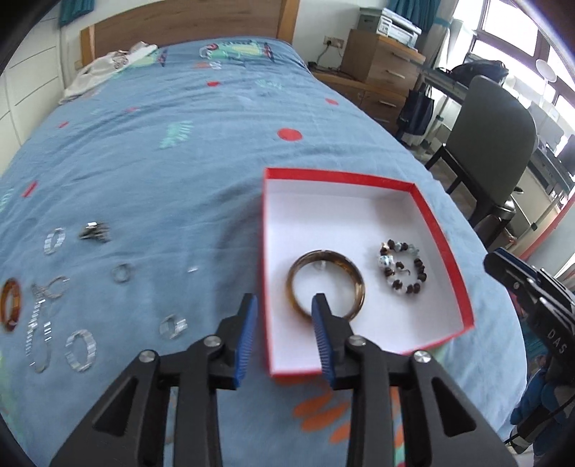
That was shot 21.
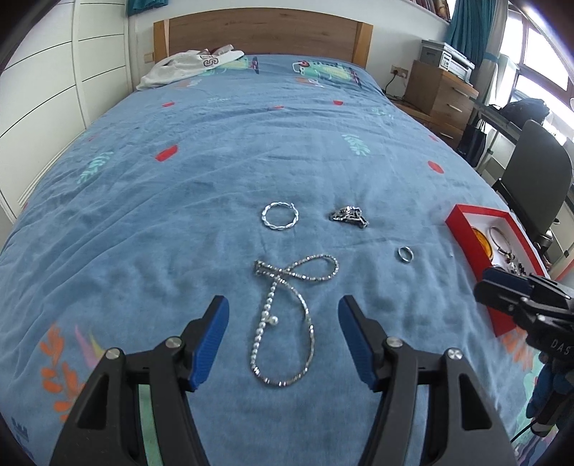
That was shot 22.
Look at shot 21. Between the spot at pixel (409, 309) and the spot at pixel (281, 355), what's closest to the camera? The spot at pixel (281, 355).
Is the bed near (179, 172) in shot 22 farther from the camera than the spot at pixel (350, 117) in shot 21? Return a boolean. False
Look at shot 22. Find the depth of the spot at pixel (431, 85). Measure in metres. About 1.054 m.
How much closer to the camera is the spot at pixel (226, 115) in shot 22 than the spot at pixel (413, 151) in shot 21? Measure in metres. 1.067 m.
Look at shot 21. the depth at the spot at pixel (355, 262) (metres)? About 0.224 m.
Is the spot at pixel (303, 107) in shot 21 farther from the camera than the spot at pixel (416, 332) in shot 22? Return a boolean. True
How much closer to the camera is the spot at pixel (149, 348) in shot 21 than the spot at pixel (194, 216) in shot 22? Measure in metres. 0.086 m.
